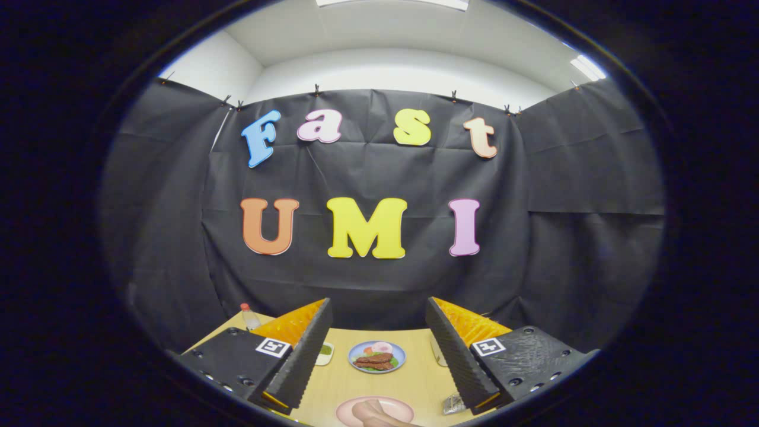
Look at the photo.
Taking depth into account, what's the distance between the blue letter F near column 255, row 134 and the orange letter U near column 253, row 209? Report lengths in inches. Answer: 19.0 in
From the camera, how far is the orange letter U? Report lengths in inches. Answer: 30.0 in
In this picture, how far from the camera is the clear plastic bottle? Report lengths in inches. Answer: 16.6 in
